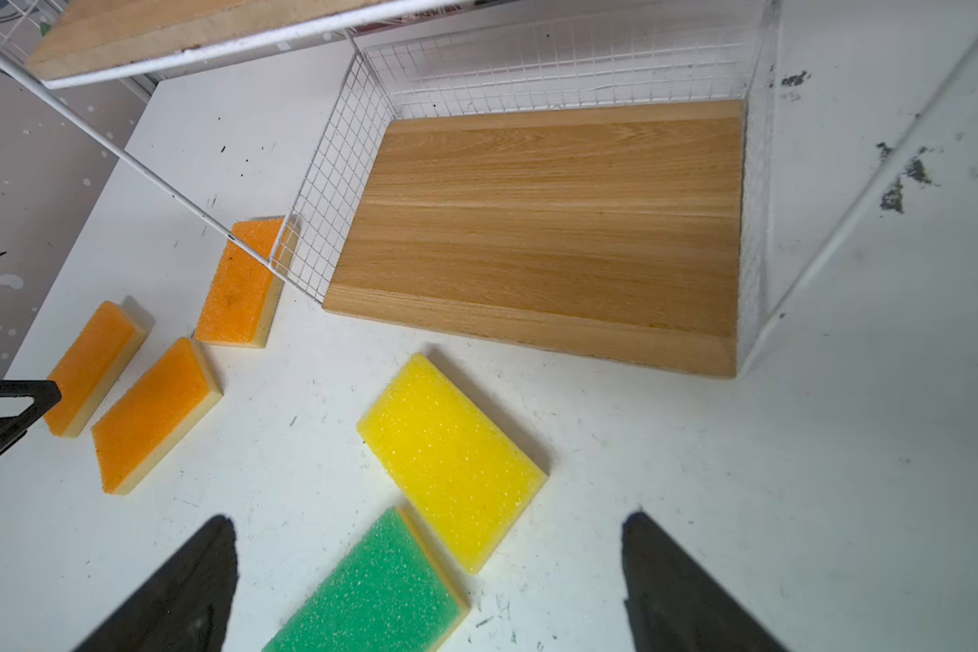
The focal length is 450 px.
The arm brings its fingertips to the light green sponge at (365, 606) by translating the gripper 1 inch left, 8 inches down and 4 inches forward.
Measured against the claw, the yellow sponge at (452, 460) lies right.
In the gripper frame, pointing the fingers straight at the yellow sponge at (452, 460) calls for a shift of 1 inch right and 5 inches down.
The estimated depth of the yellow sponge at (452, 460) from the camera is 11 inches.
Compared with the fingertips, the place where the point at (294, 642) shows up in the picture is lower.
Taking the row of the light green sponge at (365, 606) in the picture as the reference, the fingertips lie above it.
